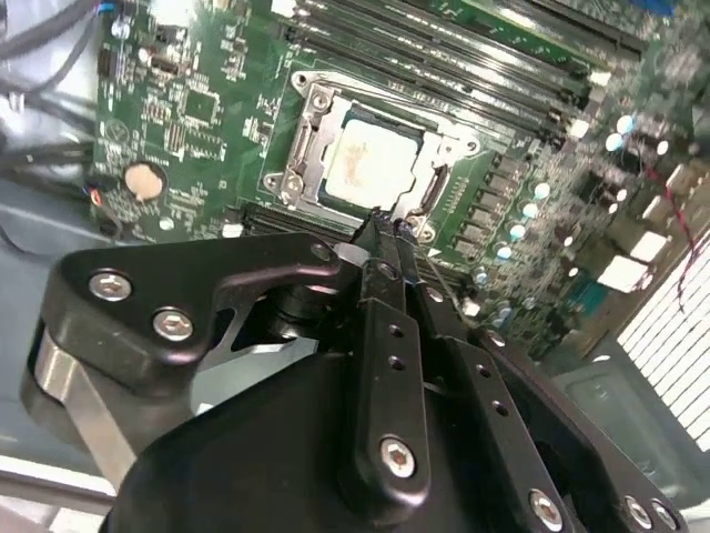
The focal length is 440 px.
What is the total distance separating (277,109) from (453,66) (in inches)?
3.51

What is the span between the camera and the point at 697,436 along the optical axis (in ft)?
0.623

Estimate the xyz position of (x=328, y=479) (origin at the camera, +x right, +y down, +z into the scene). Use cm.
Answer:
(-0.3, 3.1, 6.3)

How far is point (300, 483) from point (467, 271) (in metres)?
0.225

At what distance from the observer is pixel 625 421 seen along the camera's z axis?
0.695 feet

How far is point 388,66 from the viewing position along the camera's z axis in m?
0.211

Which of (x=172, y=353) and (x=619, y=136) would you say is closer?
(x=172, y=353)

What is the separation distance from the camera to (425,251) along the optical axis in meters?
0.264

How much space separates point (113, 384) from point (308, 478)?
0.111ft

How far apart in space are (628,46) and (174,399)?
0.767 feet

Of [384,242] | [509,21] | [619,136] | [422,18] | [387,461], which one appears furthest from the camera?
[619,136]

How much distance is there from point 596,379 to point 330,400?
0.695ft

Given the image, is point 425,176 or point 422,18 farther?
point 425,176

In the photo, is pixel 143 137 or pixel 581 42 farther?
pixel 143 137

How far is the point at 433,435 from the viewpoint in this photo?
0.258 feet

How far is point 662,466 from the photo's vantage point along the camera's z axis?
18.8 cm

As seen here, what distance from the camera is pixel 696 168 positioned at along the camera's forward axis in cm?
22.3

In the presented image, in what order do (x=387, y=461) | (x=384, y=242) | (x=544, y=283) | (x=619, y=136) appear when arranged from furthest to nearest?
(x=544, y=283) → (x=619, y=136) → (x=384, y=242) → (x=387, y=461)

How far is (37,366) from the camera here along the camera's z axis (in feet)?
0.243

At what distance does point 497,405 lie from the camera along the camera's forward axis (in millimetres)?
84

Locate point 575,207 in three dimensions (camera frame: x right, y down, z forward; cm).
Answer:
(12.6, -3.2, 24.8)

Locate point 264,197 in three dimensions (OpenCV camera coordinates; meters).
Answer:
(-0.050, -0.038, 0.249)

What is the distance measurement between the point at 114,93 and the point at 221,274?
189 mm
